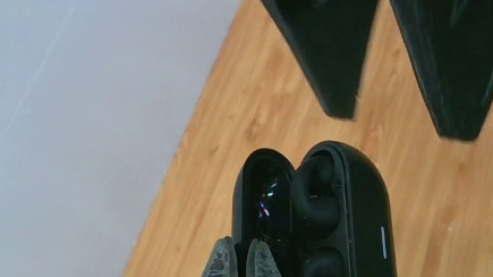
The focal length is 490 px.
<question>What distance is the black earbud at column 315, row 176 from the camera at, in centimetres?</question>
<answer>approximately 15.3 centimetres</answer>
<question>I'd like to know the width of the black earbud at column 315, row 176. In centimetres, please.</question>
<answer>approximately 1.4 centimetres</answer>
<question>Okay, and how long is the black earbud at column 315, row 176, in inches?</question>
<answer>approximately 1.0 inches</answer>
